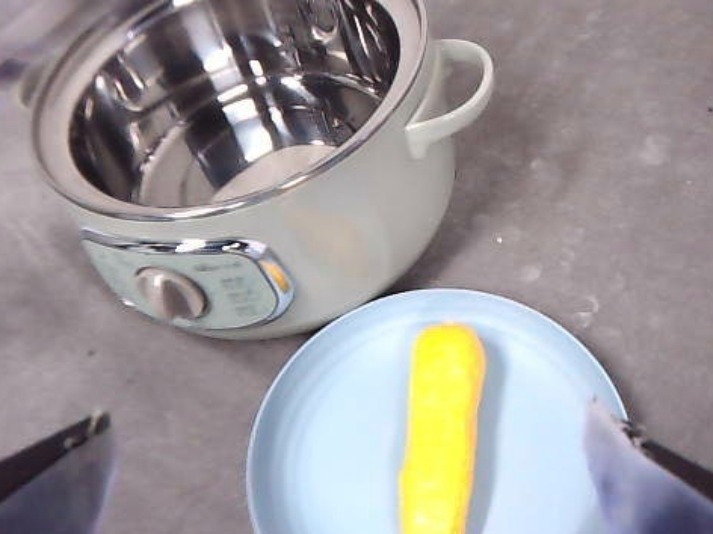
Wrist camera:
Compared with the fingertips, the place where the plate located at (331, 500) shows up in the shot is lower.
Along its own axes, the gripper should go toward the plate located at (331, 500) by 1 cm to the left and 16 cm down.
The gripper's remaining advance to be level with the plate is 19 cm.
